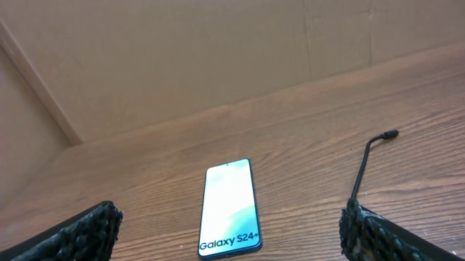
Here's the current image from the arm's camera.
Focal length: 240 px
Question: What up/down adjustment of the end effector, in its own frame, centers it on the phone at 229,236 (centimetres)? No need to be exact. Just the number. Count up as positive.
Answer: -16

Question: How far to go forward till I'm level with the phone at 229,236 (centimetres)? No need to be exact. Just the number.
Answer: 12

